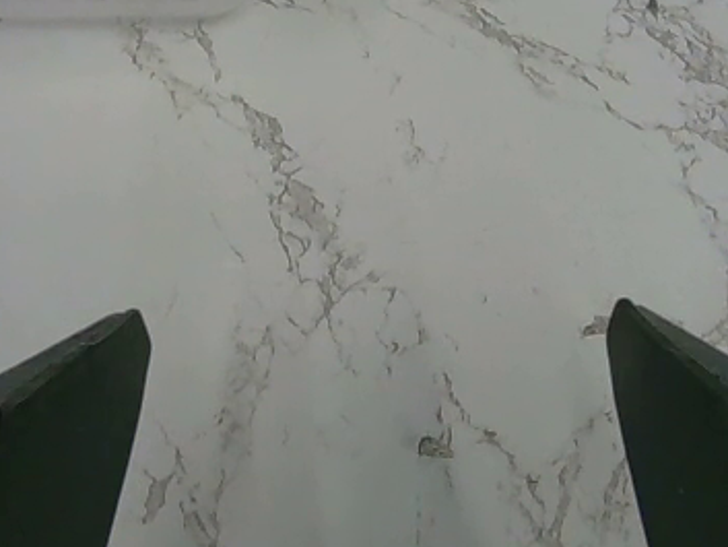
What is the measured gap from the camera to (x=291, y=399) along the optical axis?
22.4cm

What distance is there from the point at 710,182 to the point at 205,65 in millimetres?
176

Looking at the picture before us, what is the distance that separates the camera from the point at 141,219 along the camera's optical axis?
251mm

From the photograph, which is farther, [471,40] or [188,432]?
[471,40]

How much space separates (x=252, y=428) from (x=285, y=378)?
1.6cm

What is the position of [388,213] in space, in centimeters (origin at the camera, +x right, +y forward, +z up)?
(0.8, 25.3, 1.9)

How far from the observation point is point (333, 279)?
0.242m

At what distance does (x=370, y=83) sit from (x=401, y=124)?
0.83 inches

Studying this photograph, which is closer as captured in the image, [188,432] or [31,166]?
[188,432]

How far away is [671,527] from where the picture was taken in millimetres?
120

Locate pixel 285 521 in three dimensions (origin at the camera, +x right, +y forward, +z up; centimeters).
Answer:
(-2.0, 20.8, -6.2)

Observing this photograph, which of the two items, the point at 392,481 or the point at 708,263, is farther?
the point at 708,263

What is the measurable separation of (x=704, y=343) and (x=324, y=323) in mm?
130

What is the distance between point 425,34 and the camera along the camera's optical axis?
291mm

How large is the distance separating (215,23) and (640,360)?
216mm

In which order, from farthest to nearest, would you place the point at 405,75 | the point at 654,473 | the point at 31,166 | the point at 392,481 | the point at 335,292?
the point at 405,75 → the point at 31,166 → the point at 335,292 → the point at 392,481 → the point at 654,473

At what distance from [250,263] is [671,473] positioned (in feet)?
0.498

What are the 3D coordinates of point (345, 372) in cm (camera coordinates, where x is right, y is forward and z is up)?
(-0.5, 22.8, -2.7)

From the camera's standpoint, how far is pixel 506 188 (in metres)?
0.258

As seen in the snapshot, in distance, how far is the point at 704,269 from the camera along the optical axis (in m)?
0.245

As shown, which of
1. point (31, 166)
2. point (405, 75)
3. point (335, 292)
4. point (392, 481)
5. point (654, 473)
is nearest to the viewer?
point (654, 473)

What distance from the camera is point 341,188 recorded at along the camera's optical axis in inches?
10.14

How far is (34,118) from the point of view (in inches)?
10.62
